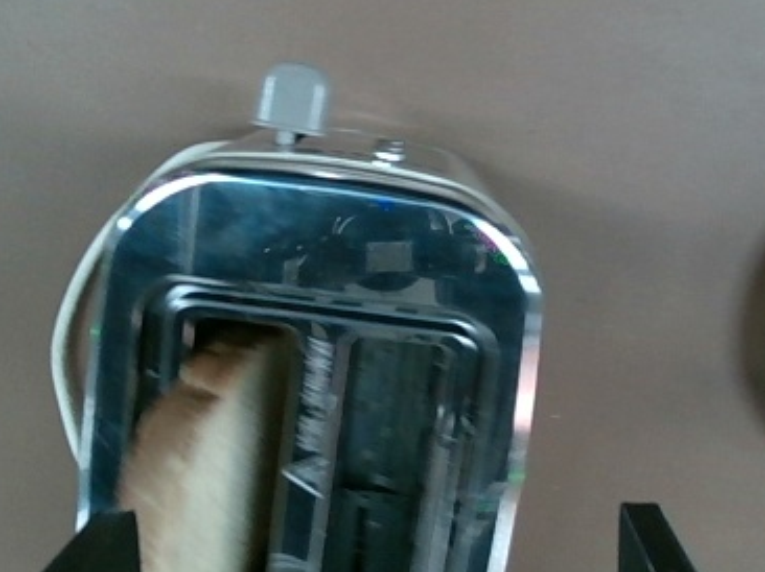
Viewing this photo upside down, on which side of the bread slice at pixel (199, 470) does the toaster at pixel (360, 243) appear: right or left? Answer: Left
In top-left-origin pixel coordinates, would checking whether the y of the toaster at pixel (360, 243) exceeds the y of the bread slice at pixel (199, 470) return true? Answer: No
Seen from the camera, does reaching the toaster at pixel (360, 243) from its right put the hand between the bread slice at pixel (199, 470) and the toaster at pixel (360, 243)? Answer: No
